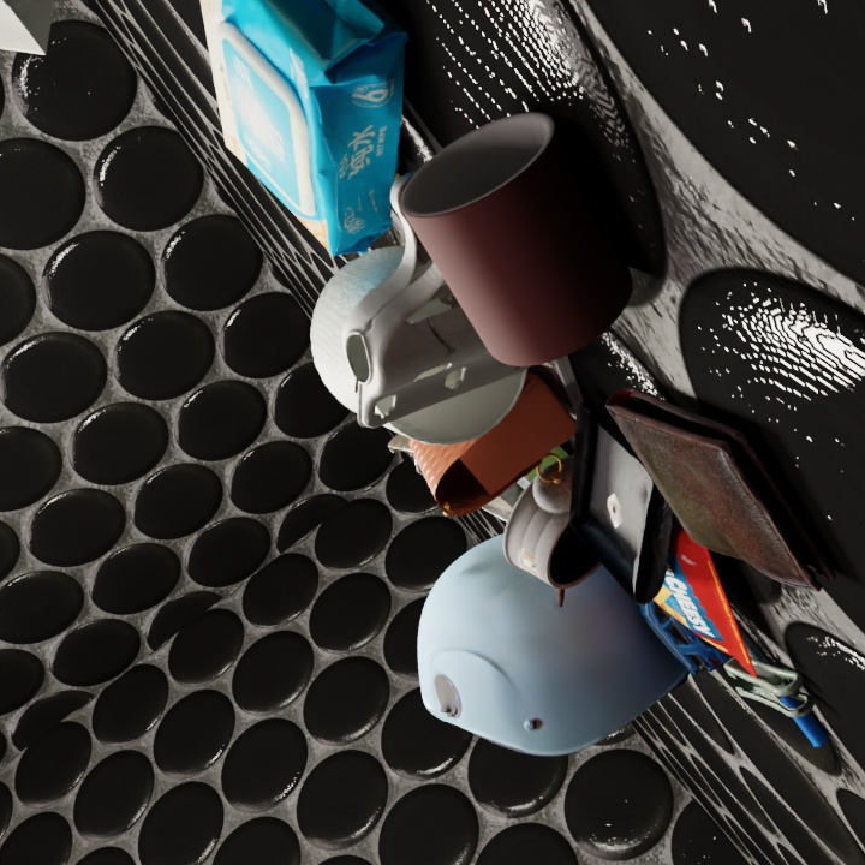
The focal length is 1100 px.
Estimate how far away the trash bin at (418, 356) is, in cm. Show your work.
Opposite edges: (331, 278), (483, 435)
Actual size: about 14.9 cm
Apparent size = sqrt((483 - 331)^2 + (435 - 278)^2) = 219 px
Distance from the camera = focal length * actual size / apparent size = 1100 * 14.9 / 219 = 74.8 cm
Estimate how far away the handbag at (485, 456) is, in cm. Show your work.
Opposite edges: (427, 486), (567, 407)
Actual size: about 11.9 cm
Apparent size = sqrt((567 - 427)^2 + (486 - 407)^2) = 161 px
Distance from the camera = focal length * actual size / apparent size = 1100 * 11.9 / 161 = 81.3 cm
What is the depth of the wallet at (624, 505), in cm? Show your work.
Opposite edges: (585, 413), (649, 600)
Actual size: about 12.9 cm
Apparent size = sqrt((649 - 585)^2 + (600 - 413)^2) = 198 px
Distance from the camera = focal length * actual size / apparent size = 1100 * 12.9 / 198 = 71.7 cm
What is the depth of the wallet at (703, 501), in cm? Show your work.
Opposite edges: (609, 398), (820, 587)
Actual size: about 14.4 cm
Apparent size = sqrt((820 - 609)^2 + (587 - 398)^2) = 283 px
Distance from the camera = focal length * actual size / apparent size = 1100 * 14.4 / 283 = 56.0 cm
